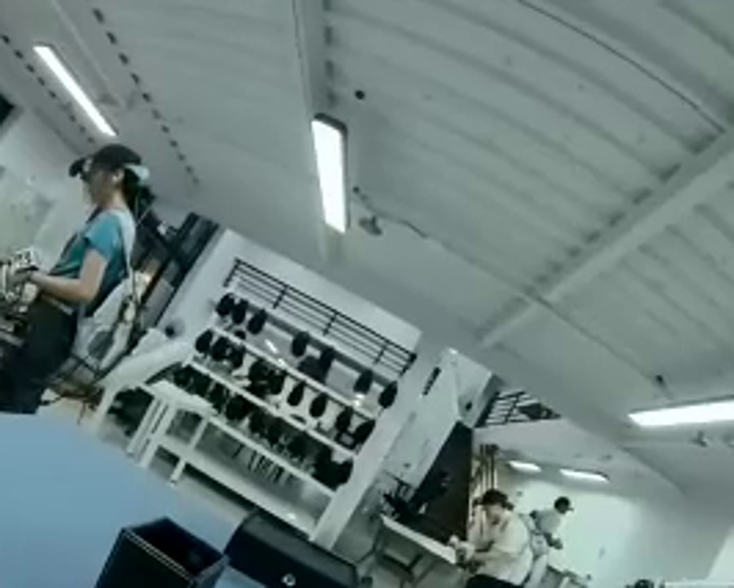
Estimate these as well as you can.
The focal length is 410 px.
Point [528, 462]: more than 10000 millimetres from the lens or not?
no
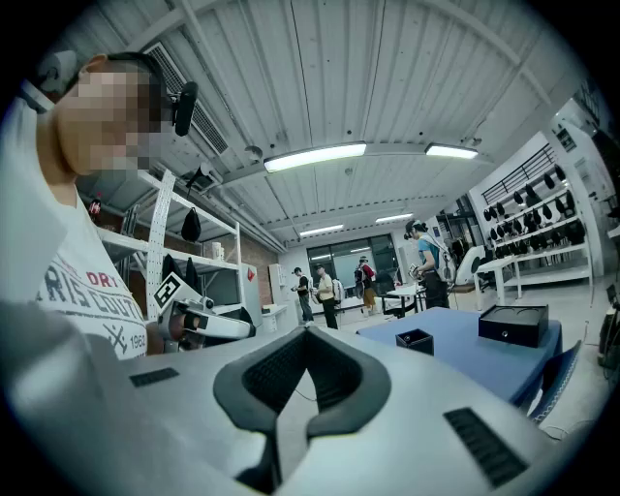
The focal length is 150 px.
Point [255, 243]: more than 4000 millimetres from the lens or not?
no
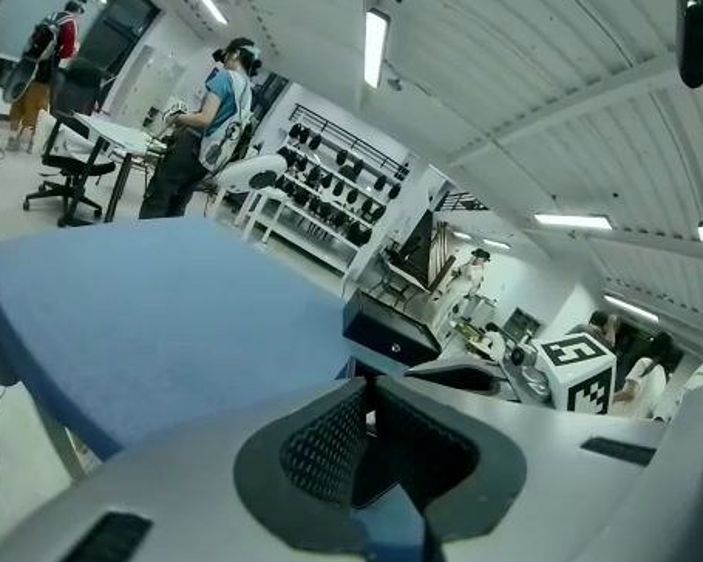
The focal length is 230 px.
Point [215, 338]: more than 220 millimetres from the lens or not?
yes
